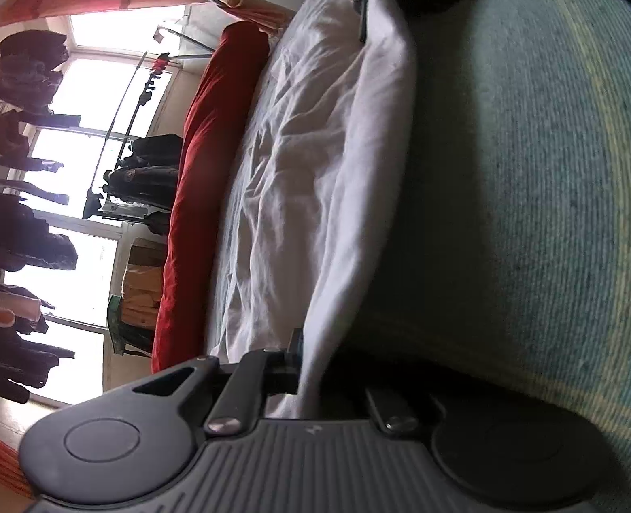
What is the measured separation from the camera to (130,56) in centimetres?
190.1

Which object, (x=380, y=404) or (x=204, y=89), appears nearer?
(x=380, y=404)

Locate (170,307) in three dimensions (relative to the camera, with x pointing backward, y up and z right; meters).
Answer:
(-0.568, -0.105, -0.300)

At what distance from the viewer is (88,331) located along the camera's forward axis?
1852 mm

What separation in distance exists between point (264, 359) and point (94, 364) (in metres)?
2.636

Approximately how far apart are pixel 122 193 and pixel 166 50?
1.483m

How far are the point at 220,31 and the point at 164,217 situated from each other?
139.6 centimetres

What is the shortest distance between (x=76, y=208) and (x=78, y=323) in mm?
911

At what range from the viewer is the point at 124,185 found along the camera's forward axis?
1272mm

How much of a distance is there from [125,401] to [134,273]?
175.2 centimetres

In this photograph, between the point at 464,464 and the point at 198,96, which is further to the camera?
the point at 198,96

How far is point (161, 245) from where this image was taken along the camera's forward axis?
1.748 meters

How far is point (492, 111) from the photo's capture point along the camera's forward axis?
0.064 m

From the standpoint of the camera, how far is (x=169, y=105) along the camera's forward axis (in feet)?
6.753

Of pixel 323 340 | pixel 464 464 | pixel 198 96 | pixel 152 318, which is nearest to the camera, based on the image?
pixel 464 464

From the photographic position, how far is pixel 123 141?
184.5 centimetres

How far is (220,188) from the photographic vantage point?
61.5 cm

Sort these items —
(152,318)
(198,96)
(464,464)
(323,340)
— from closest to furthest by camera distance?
(464,464) → (323,340) → (198,96) → (152,318)

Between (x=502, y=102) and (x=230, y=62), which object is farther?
(x=230, y=62)

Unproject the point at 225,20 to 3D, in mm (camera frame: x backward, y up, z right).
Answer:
(-1491, 1592, -602)

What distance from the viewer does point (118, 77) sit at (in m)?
1.896

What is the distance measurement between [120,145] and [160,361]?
2.132m

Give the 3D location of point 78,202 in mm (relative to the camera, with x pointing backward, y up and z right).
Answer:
(-1808, 443, -1866)
